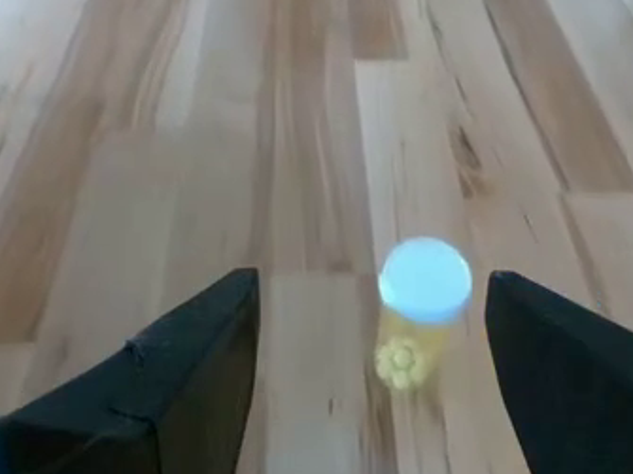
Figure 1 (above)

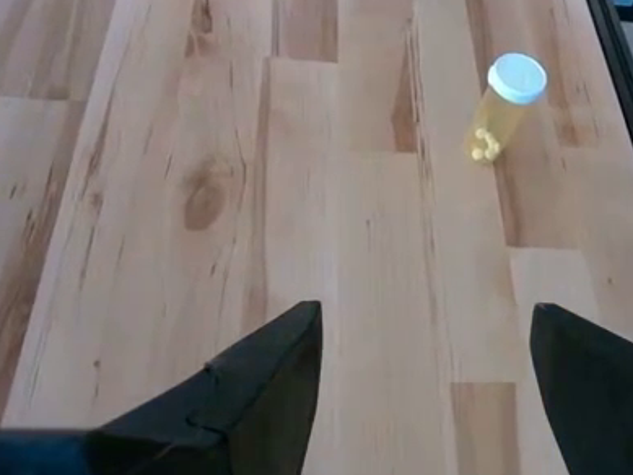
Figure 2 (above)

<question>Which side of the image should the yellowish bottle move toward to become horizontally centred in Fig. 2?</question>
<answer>Left.</answer>
